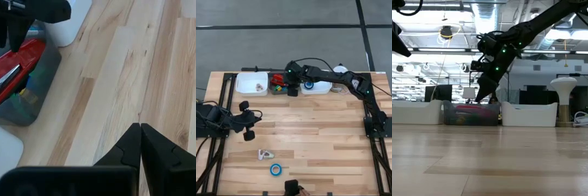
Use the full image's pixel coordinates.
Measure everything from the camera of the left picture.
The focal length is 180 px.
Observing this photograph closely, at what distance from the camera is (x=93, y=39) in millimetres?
405

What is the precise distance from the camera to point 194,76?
279 millimetres

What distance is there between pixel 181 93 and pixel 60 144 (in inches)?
8.51

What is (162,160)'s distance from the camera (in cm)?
6.1

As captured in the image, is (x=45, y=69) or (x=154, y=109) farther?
(x=45, y=69)

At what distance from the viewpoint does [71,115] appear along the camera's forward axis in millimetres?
322

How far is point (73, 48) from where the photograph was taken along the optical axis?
410mm

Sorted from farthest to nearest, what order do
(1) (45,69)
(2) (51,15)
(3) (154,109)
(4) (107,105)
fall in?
1. (1) (45,69)
2. (4) (107,105)
3. (3) (154,109)
4. (2) (51,15)

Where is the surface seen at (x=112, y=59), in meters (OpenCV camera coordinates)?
(0.030, -0.078, 0.358)

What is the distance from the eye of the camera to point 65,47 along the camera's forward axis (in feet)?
1.383

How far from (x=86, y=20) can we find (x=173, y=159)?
0.449 m

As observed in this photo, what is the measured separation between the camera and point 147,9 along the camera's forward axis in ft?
1.322

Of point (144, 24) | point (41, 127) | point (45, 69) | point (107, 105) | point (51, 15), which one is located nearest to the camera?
point (51, 15)

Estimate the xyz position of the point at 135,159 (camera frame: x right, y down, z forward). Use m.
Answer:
(0.013, 0.022, 0.061)

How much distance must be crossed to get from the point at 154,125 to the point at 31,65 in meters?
0.267

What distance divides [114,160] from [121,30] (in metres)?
0.378

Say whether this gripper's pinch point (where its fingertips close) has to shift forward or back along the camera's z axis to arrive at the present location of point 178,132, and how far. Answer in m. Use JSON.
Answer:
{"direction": "forward", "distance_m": 0.138}

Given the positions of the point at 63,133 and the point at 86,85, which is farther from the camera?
the point at 86,85

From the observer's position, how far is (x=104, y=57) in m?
0.366

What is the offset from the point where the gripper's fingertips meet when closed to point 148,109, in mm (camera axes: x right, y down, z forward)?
(56, -1, 172)

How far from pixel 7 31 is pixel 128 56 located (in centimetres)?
21.5

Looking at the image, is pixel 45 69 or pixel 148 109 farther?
pixel 45 69

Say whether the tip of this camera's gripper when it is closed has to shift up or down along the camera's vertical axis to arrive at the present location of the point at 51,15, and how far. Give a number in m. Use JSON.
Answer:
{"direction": "up", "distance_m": 0.129}

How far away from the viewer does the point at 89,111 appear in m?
0.313

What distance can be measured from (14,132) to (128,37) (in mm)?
291

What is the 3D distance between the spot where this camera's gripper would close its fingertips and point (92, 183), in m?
0.076

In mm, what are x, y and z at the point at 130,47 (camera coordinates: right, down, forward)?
(68, -104, 358)
